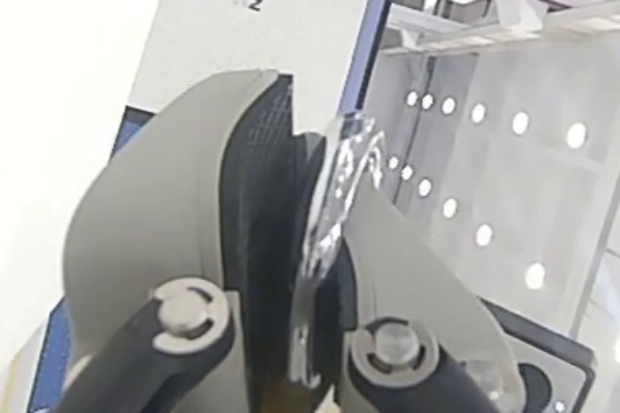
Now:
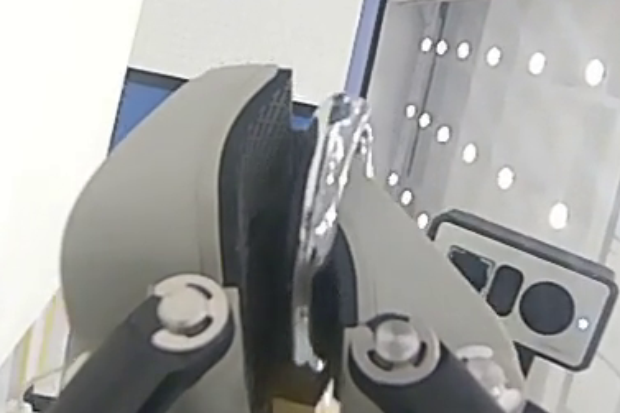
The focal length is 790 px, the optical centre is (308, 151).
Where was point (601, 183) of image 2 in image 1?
[578, 245]
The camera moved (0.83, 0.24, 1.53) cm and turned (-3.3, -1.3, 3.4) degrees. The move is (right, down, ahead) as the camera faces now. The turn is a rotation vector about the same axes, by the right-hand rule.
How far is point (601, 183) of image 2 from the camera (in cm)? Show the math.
Match in image 1: (578, 245)
Lens distortion: small
Without the rotation = (578, 245) rotated by (3.3, 1.3, -3.4) degrees = (601, 183)
Shift in x = 601 − 601 = 0 px, too small to triangulate
Estimated depth ≈ 635.3 cm
